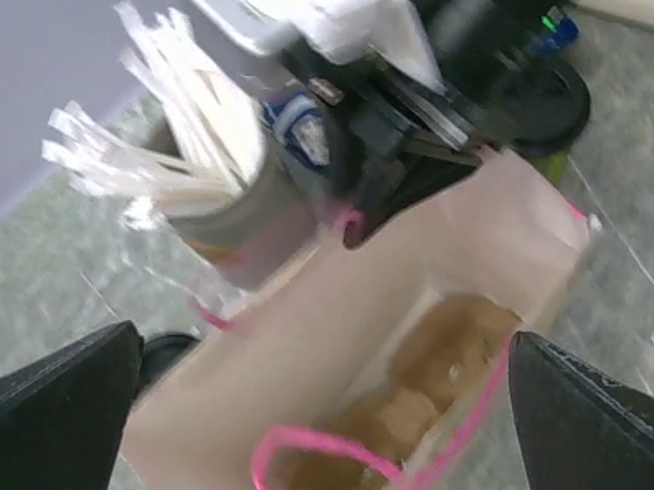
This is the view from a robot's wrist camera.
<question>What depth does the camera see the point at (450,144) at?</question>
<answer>roughly 246 mm</answer>
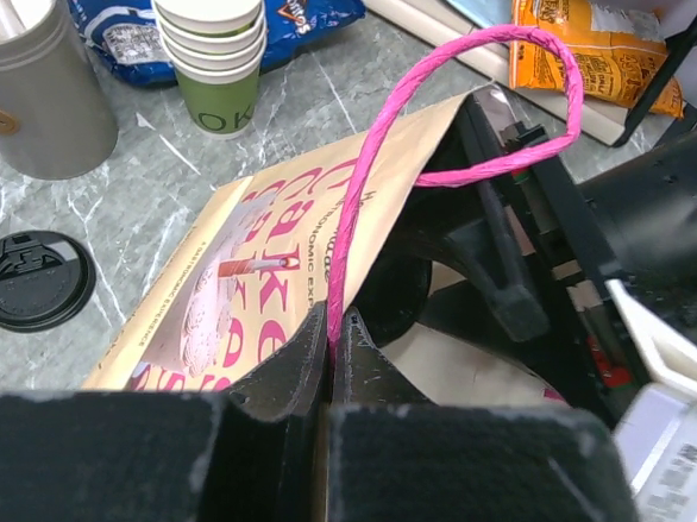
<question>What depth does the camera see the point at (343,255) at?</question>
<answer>roughly 128 mm</answer>
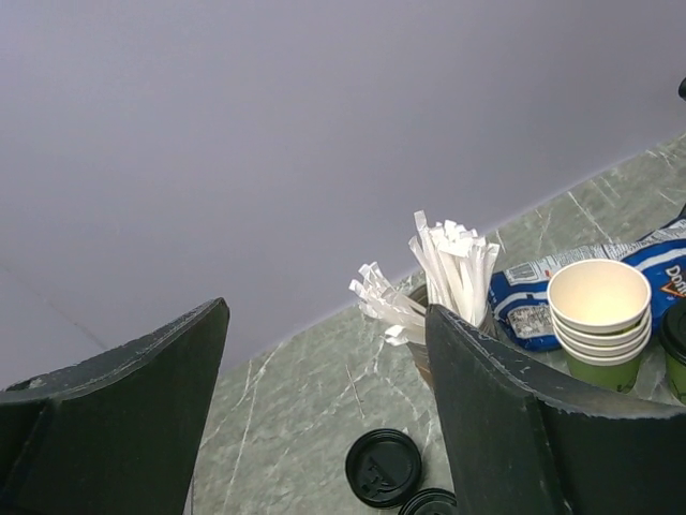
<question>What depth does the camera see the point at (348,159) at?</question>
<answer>roughly 618 mm</answer>
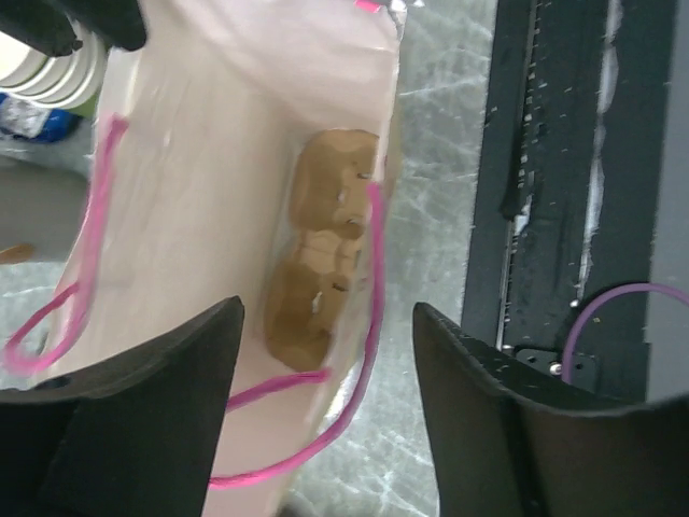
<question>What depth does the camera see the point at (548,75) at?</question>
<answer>roughly 386 mm</answer>
